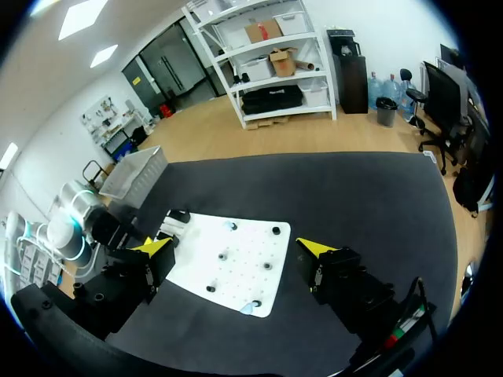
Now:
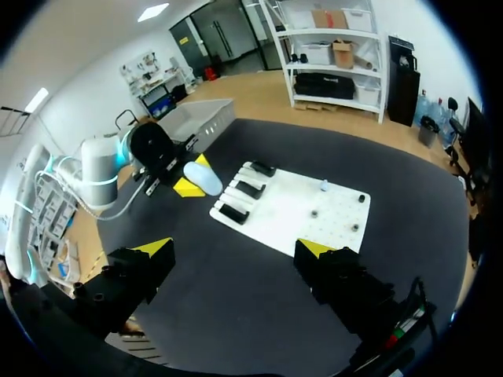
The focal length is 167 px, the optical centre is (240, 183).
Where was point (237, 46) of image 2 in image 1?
[187, 78]
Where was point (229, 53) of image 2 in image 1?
[180, 87]
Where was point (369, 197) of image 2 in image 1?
[288, 225]
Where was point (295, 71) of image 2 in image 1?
[240, 92]
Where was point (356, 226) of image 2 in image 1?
[268, 264]
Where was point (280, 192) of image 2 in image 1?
[194, 238]
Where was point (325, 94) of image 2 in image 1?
[274, 108]
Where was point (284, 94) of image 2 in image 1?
[235, 118]
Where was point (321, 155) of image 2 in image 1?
[236, 189]
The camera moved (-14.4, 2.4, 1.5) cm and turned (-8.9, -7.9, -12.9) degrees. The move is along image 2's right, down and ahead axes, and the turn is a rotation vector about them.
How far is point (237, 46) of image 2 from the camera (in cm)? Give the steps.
Match in image 1: (187, 78)
Lens distortion: too large to triangulate
Depth: about 293.7 cm
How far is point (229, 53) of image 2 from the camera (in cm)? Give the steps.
Match in image 1: (180, 87)
Lens distortion: too large to triangulate
Depth: about 316.3 cm
